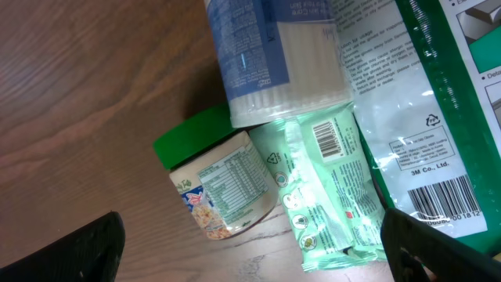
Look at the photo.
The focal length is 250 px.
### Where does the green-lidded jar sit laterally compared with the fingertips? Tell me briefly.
17 millimetres left.

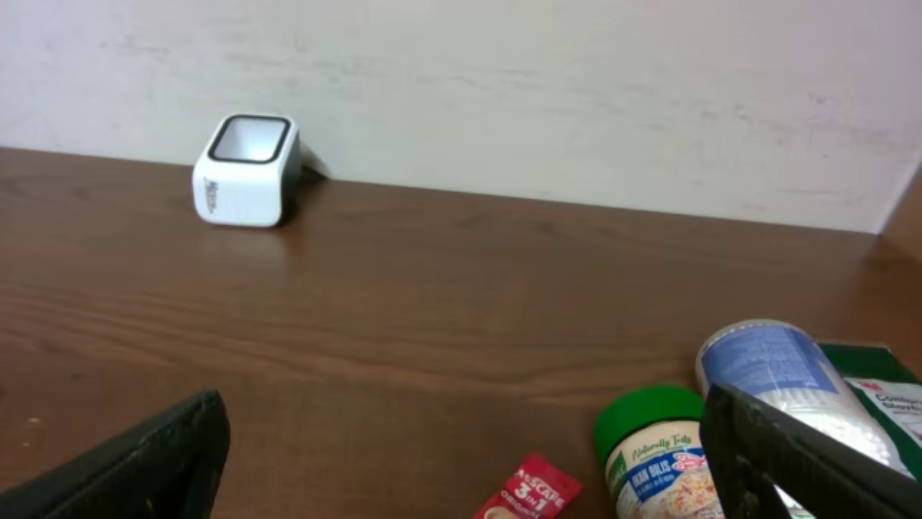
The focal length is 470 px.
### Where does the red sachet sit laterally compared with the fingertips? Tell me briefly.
45 millimetres right.

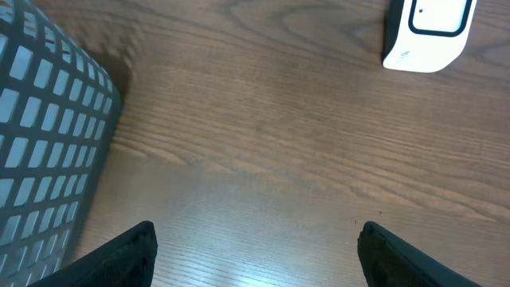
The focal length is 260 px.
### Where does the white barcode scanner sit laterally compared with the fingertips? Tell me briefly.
221 millimetres right.

